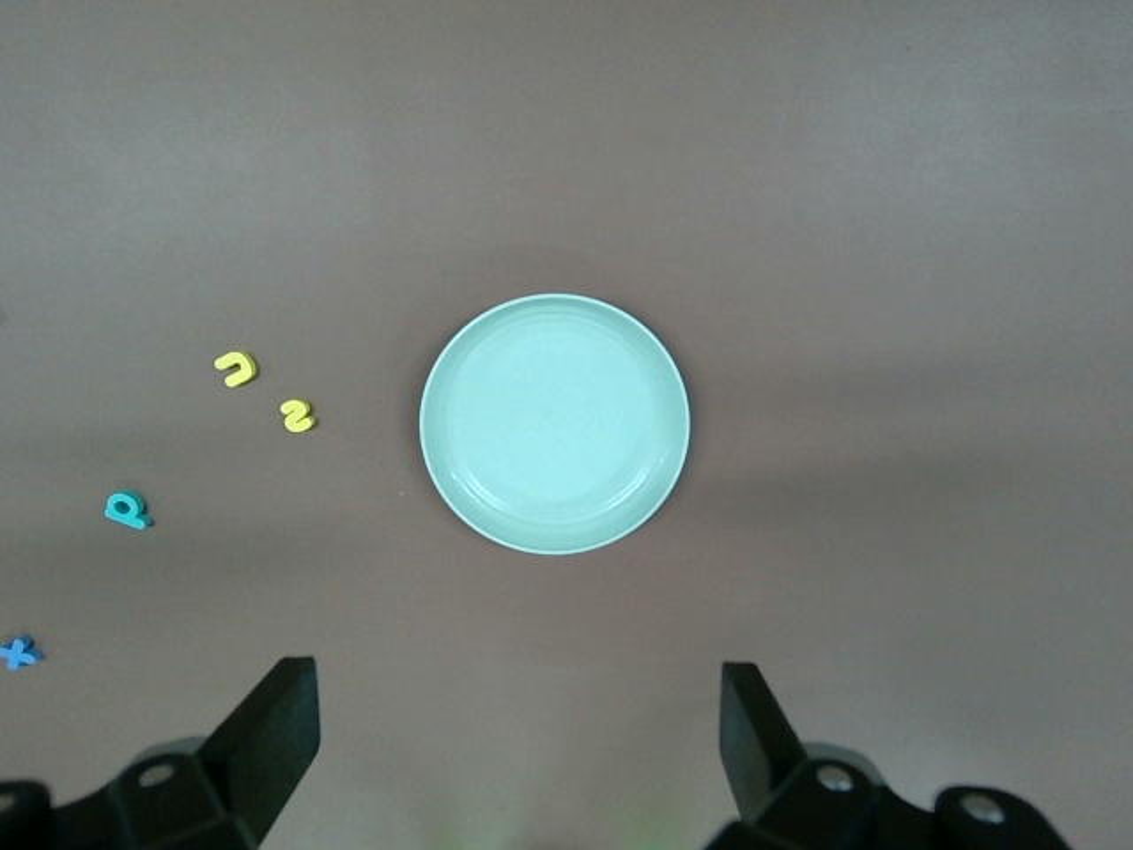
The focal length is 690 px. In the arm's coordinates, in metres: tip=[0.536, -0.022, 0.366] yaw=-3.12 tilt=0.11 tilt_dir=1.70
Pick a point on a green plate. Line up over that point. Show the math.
Green plate: pixel (554, 425)
Going straight down, the gripper lands at: (545, 397)
Gap right in the picture ≈ 0.007 m
Gap up in the picture ≈ -0.023 m
Picture right, in the arm's axes = (cos(yaw), sin(yaw)) = (cos(-3.12), sin(-3.12)) = (-1.000, -0.022)
Picture up, in the arm's axes = (-sin(yaw), cos(yaw)) = (0.022, -1.000)
Move = gap right * picture right + gap up * picture up = 0.007 * (-1.000, -0.022) + (-0.023) * (0.022, -1.000) = (-0.008, 0.023) m
New position = tip + move = (0.536, -0.022) + (-0.008, 0.023) = (0.528, 0.001) m
Length of the move = sqrt((-0.008)^2 + 0.023^2) = 0.024 m
Already lined up (within 0.02 m)? 0.024 >= 0.02, so no
